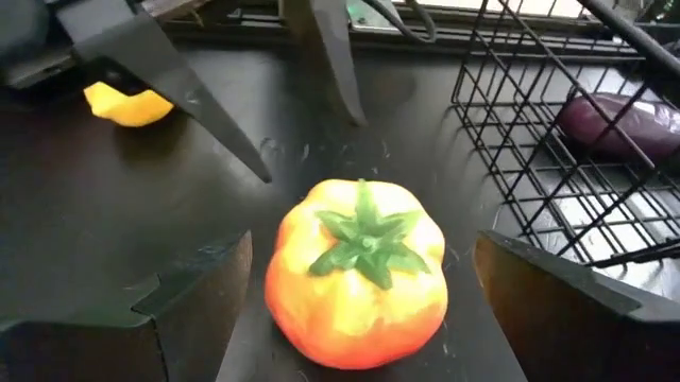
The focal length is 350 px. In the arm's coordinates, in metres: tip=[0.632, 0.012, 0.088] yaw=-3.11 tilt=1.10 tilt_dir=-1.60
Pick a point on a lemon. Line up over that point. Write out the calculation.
Lemon: pixel (135, 110)
Going straight down, the gripper lands at: (361, 276)
Offset right in the image: about -0.129 m
Offset up in the image: about 0.118 m
Image right, in the arm's axes = (cos(yaw), sin(yaw)) = (cos(-3.11), sin(-3.11)) = (-1.000, -0.032)
Image up, in the arm's axes = (-sin(yaw), cos(yaw)) = (0.032, -1.000)
Move = offset right * image right + offset up * image up = -0.129 * (-1.000, -0.032) + 0.118 * (0.032, -1.000) = (0.133, -0.114) m
Target = tip + move = (0.632, 0.012) + (0.133, -0.114) = (0.765, -0.102) m
Length of the move = sqrt(0.133^2 + (-0.114)^2) = 0.175 m
Lined up to begin with (within 0.02 m)? 0.175 >= 0.02, so no
